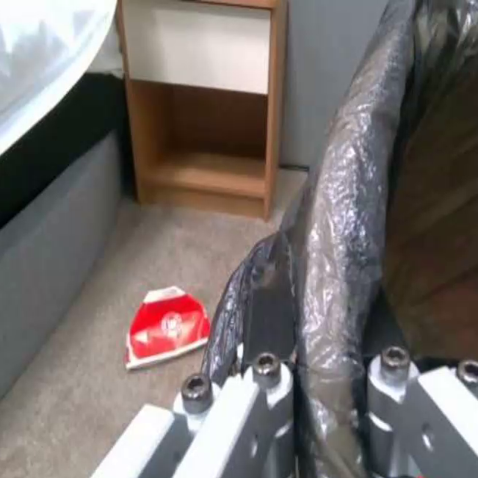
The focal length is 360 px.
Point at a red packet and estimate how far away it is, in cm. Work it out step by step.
Position in the image: (169, 327)
Edge pixels: (127, 335), (204, 310)
Size in the image = √((204 − 127)² + (335 − 310)²) = 81 px
True size ≈ 14.6 cm
Distance = focal length × true size / size in the image = 360 × 14.6 / 81 = 64.9 cm
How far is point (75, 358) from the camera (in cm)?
64.9
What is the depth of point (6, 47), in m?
0.461
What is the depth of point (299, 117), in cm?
124.2
